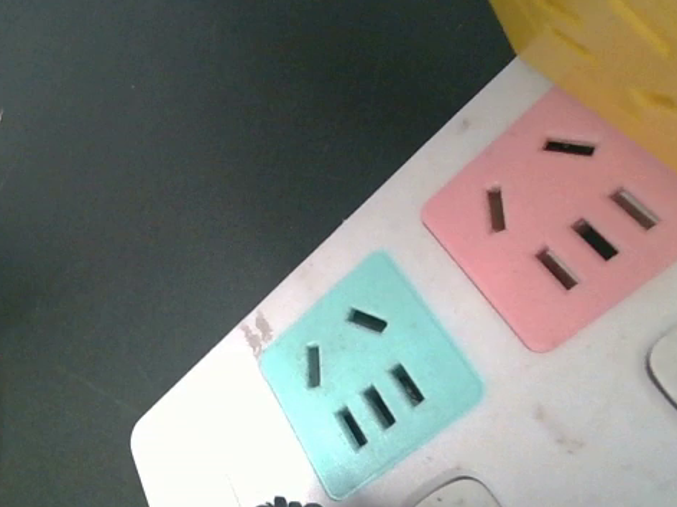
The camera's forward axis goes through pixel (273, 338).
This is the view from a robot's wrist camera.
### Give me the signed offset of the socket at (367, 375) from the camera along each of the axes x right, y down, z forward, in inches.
0.7, 0.3, 3.9

